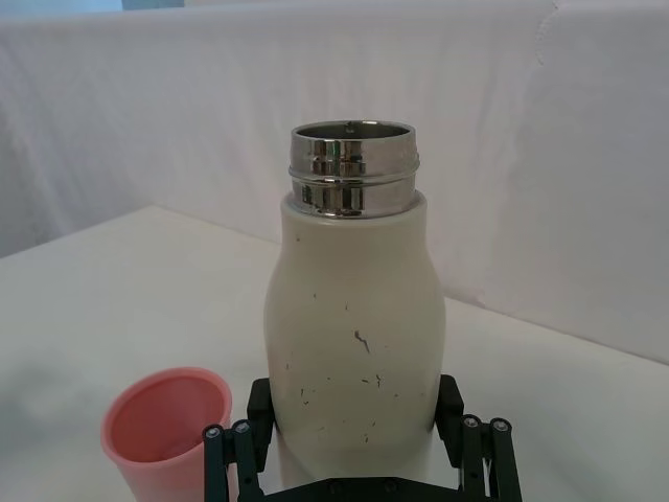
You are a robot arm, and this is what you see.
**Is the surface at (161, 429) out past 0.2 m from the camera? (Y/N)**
Y

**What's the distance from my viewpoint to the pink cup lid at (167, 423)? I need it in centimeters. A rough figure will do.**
26 cm, roughly.

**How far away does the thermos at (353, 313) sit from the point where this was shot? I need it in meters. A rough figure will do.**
Roughly 0.12 m from the viewpoint.

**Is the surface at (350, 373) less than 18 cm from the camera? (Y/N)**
Y

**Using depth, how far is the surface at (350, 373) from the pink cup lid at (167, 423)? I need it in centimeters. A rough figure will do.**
It comes to 18 cm.

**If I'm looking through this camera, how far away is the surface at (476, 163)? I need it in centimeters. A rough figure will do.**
Somewhere near 38 cm.

